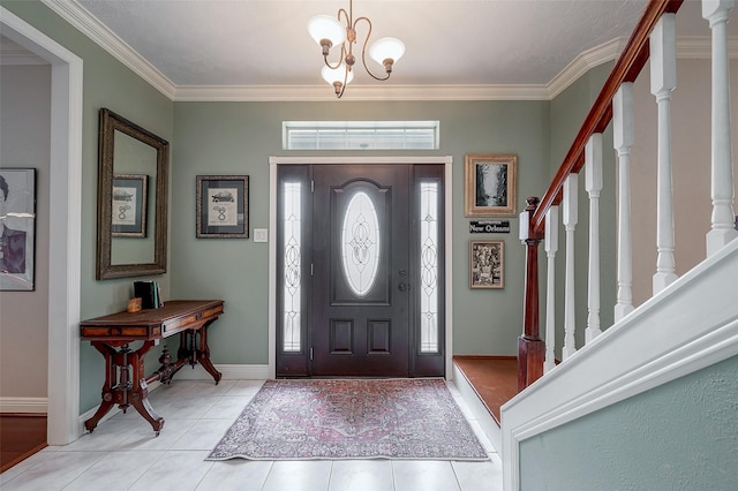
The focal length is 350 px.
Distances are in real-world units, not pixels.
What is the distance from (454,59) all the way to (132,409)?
155 inches

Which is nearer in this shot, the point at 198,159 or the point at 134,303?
the point at 134,303

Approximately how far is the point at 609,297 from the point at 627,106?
7.40 feet

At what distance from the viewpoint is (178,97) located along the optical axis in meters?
3.44

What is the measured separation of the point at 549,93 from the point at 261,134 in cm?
286

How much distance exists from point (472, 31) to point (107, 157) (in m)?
2.86

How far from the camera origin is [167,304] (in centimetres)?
311

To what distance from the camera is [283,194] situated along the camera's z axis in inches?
135

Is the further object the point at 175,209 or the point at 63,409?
the point at 175,209

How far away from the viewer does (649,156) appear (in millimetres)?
2652

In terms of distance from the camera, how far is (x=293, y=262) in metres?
3.44

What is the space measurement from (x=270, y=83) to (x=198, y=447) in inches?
121

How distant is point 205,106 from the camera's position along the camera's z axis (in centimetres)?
345

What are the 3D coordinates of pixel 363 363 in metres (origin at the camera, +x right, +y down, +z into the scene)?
(-0.05, 1.17, 3.42)

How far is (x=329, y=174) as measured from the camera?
341 cm

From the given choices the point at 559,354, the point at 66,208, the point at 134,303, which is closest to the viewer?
the point at 66,208

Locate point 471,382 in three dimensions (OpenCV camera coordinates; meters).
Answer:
(0.82, 1.10, 2.79)

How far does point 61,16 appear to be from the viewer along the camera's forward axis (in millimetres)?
2252

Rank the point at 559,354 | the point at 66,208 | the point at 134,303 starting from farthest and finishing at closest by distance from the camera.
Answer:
1. the point at 559,354
2. the point at 134,303
3. the point at 66,208

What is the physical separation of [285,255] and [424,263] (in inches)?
54.7

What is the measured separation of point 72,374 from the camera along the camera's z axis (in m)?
2.34

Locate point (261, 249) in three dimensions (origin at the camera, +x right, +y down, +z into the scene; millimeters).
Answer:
(-1066, 40, 3426)

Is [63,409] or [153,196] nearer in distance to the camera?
[63,409]
